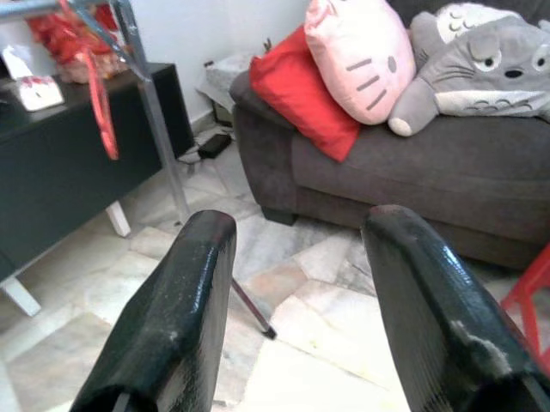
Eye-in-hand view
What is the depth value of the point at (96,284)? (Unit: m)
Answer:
roughly 1.022 m
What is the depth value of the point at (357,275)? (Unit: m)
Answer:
roughly 1.072 m
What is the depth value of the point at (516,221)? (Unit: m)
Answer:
roughly 0.829 m
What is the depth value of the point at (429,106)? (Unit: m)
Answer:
roughly 0.849 m
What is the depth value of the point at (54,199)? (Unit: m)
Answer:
roughly 0.936 m
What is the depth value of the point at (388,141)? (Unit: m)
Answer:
roughly 0.872 m
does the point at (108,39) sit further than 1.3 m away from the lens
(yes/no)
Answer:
no
